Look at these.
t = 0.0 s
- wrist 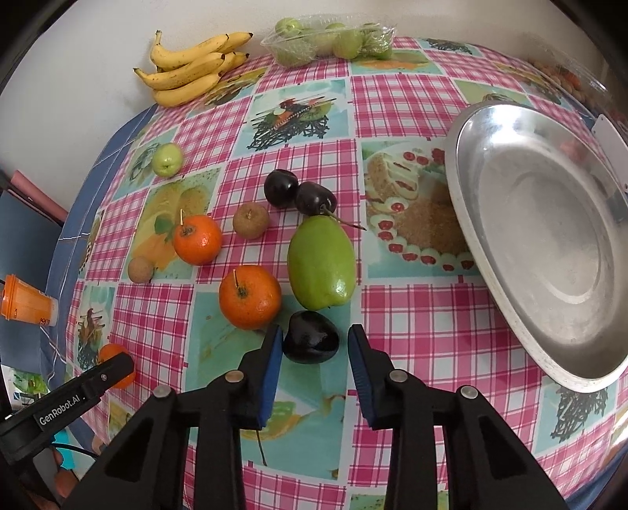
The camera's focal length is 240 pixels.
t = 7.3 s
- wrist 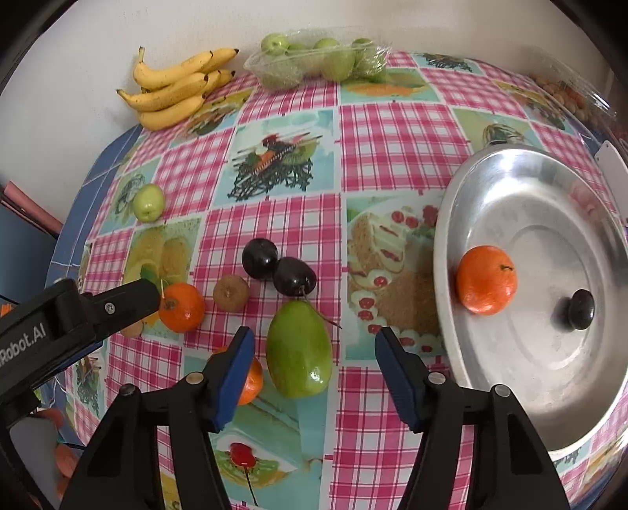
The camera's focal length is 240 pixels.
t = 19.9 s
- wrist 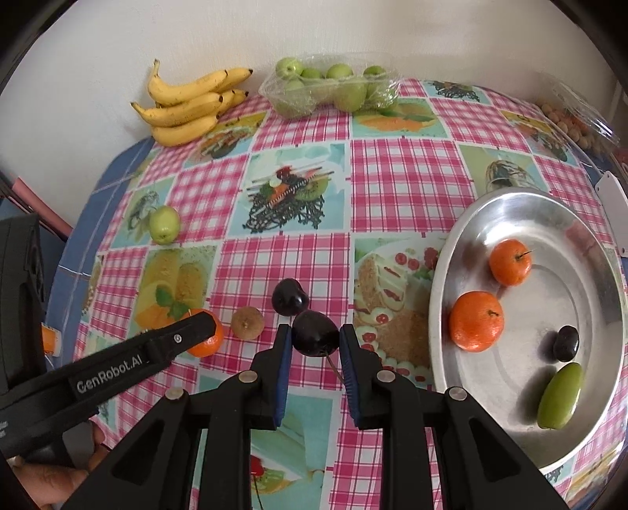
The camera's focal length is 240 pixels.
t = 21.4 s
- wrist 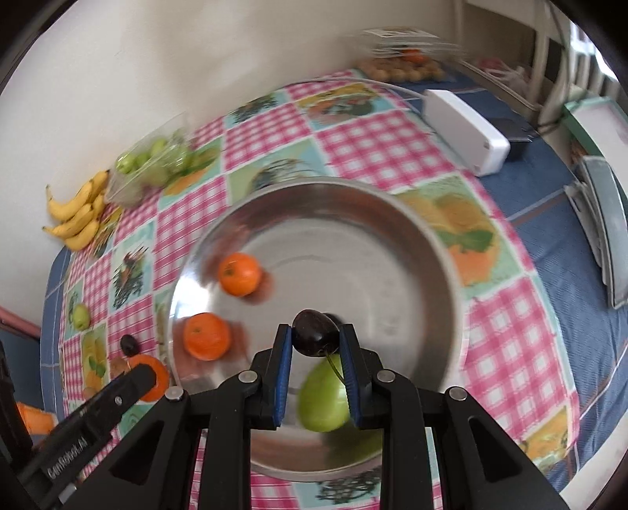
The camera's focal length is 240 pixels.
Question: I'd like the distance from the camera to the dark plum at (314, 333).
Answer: 115mm.

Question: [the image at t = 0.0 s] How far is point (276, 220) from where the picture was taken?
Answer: 171mm.

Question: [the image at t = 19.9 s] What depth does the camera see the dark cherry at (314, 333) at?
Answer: 115mm.

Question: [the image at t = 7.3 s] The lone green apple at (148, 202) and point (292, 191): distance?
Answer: 154mm.

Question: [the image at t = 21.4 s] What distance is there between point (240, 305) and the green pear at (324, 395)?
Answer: 113mm.

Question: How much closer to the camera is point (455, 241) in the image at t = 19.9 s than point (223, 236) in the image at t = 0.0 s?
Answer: 37mm.

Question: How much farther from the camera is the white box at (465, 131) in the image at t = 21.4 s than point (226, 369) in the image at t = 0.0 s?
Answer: 37mm.

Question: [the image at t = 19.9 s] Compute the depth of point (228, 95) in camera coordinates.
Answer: 319mm.

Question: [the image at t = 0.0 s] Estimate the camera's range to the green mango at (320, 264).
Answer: 118mm.

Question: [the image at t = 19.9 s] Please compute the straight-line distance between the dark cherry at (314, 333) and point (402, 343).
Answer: 78mm.

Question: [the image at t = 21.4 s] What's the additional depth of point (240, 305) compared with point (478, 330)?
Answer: 60mm.

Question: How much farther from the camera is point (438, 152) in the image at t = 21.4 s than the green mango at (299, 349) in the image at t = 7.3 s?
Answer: 98mm.

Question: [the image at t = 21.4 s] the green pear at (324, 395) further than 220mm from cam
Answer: No.

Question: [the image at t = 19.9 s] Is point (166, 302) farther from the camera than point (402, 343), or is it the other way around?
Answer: Point (166, 302).

